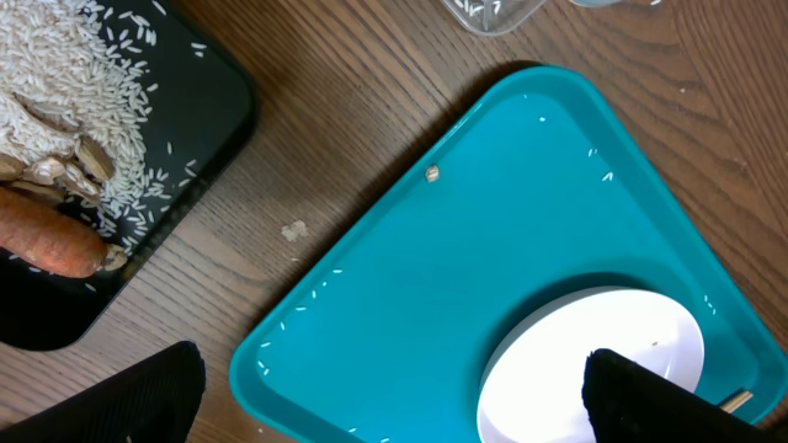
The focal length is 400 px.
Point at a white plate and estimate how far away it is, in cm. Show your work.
Pixel: (633, 321)
Edges: (478, 419), (689, 312)
Apparent size = √((689 − 478)² + (419 − 312)²) = 237 px
Physical size ≈ 17.7 cm
Distance = focal length × physical size ÷ apparent size = 400 × 17.7 ÷ 237 = 29.9 cm
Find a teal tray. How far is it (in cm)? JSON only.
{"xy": [548, 217], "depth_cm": 26.8}
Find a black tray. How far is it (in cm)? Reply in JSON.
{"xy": [203, 117], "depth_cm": 21.2}
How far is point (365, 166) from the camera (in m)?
0.24
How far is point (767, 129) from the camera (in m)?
0.27
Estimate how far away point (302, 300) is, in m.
0.26
